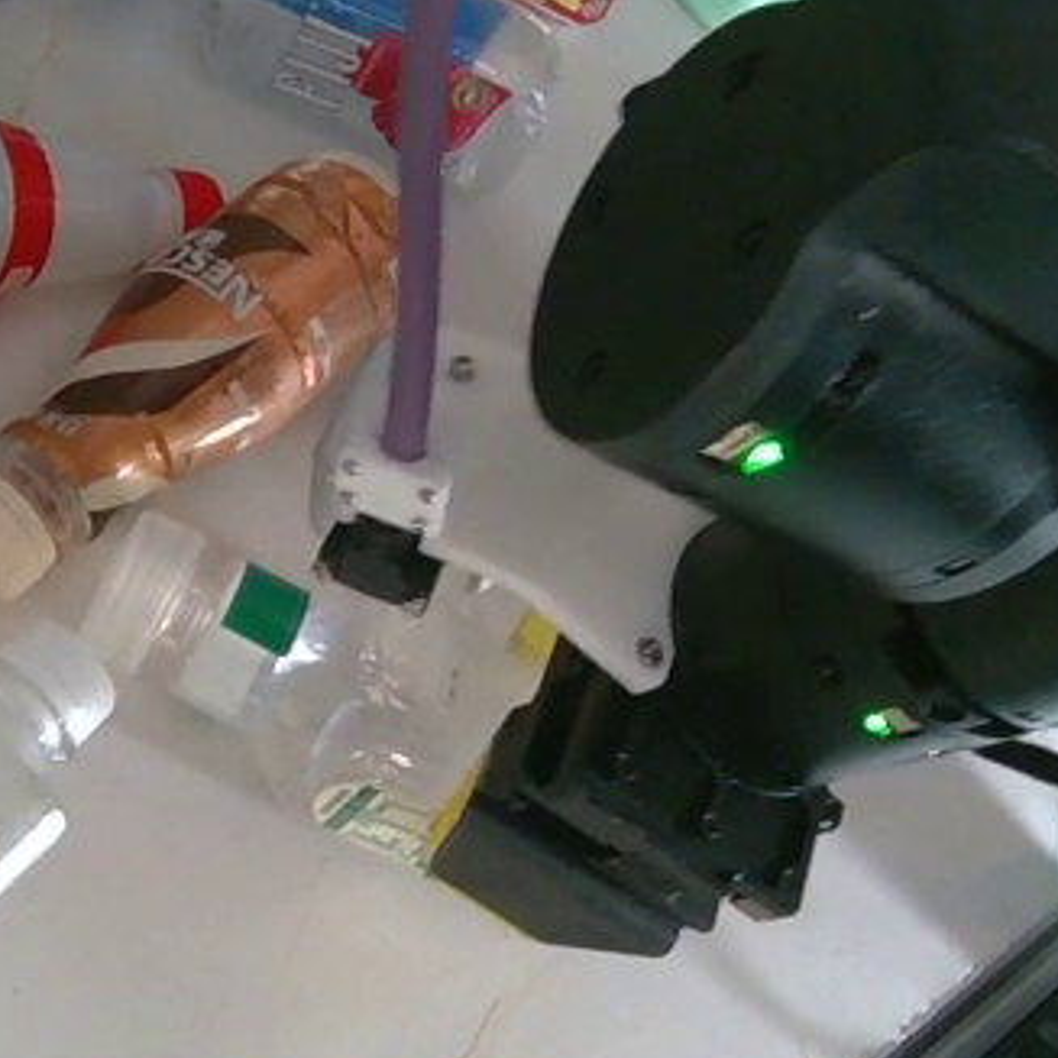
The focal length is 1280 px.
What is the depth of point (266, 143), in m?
0.433
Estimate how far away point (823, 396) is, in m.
0.143
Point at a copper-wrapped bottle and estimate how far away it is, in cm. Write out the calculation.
Location: (273, 296)
Endpoints: (114, 304), (232, 454)
Size in the image = √((232 − 114)² + (454 − 304)²) = 191 px
Actual size ≈ 5.0 cm
Depth = focal length × actual size ÷ size in the image = 1280 × 5.0 ÷ 191 = 33.5 cm
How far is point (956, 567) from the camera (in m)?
0.165
